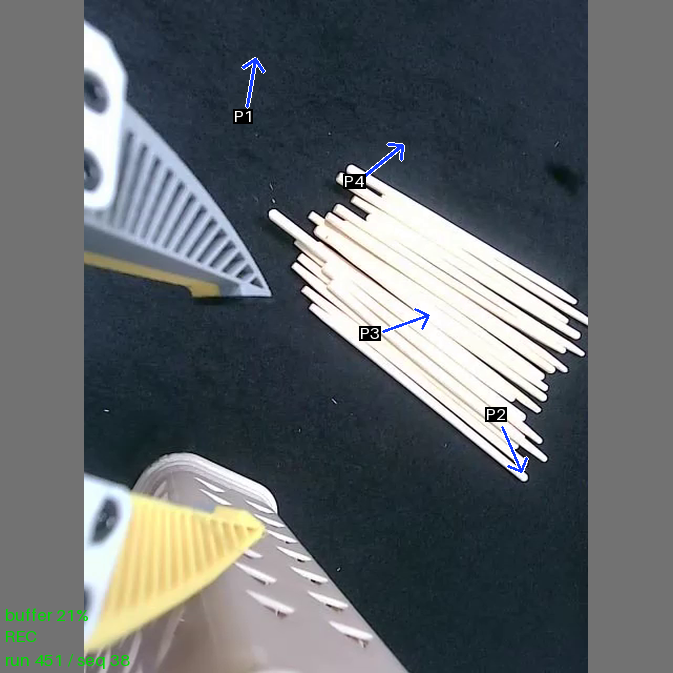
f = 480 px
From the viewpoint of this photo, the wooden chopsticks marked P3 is twenty-nine centimetres away.
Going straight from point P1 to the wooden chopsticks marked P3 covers seventeen centimetres.
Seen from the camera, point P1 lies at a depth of twenty-six centimetres.
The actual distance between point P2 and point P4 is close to twenty-two centimetres.
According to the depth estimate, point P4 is twenty-nine centimetres from the camera.
